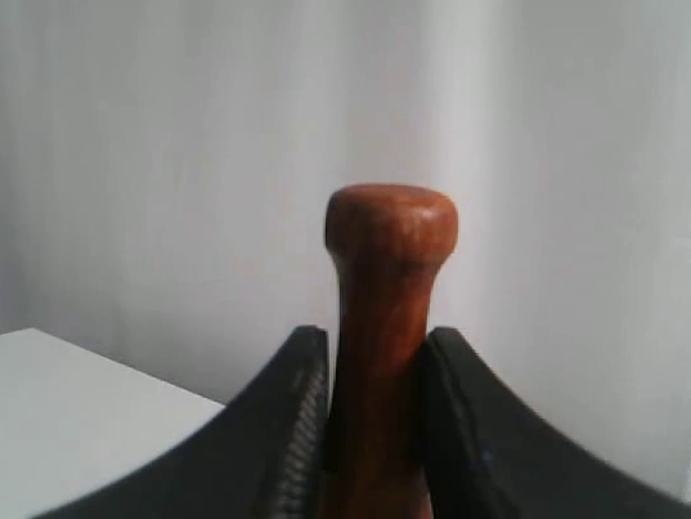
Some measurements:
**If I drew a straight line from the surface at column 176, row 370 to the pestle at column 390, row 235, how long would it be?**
about 70.4 cm

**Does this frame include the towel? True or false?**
false

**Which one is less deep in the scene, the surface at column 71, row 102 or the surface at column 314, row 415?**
the surface at column 314, row 415

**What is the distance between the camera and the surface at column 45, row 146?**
about 79.3 cm

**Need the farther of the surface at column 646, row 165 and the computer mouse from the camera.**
no computer mouse in this image

